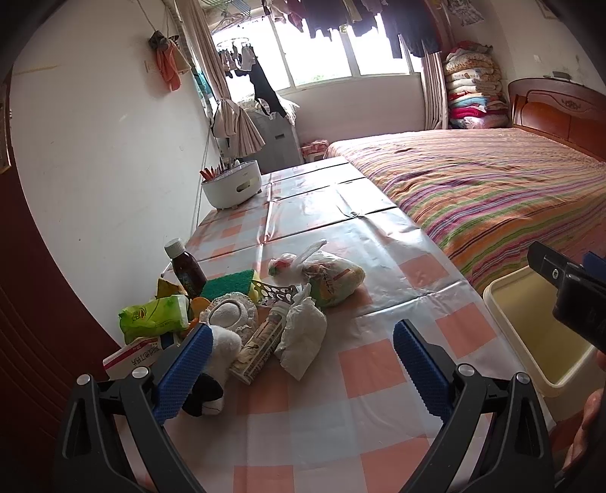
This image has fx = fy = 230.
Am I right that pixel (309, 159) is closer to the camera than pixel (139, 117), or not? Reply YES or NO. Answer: NO
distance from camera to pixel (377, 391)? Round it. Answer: 0.2 m
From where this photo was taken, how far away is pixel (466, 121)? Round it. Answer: 1.7 m
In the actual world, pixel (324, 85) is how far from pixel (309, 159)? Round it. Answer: 1.0 m
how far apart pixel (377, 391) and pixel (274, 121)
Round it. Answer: 2.2 m
